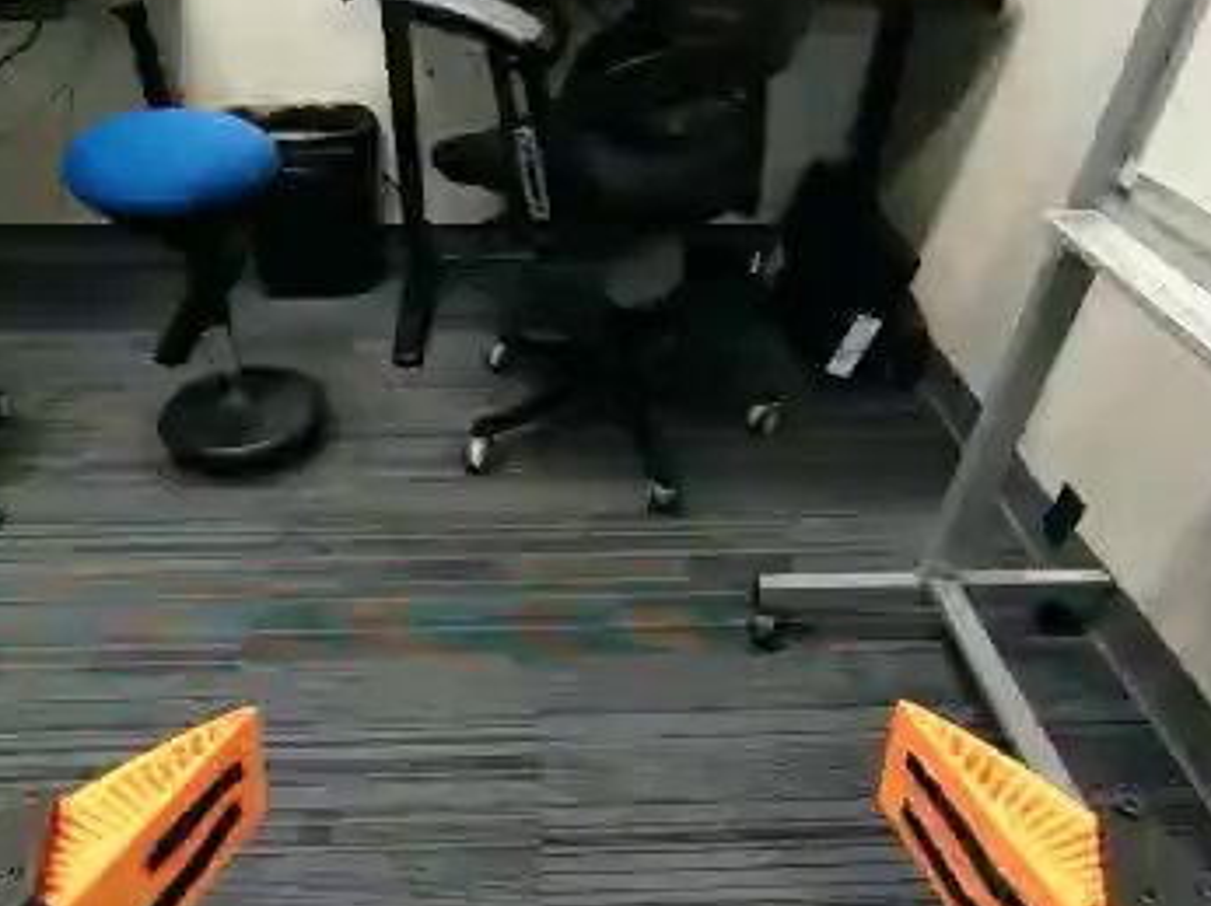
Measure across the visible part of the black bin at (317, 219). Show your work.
Physical span ≈ 45.4 cm
Edges: (314, 105), (320, 294)
Span in the image = √((320 − 314)² + (294 − 105)²) = 189 px
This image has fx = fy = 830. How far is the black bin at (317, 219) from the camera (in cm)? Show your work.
Depth = focal length × physical span ÷ span in the image = 830 × 45.4 ÷ 189 = 199.4 cm
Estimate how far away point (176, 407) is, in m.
1.663
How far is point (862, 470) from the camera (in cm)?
167.3
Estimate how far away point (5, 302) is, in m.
2.133
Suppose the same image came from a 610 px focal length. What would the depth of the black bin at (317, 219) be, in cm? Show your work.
Depth = focal length × physical span ÷ span in the image = 610 × 45.4 ÷ 189 = 146.5 cm
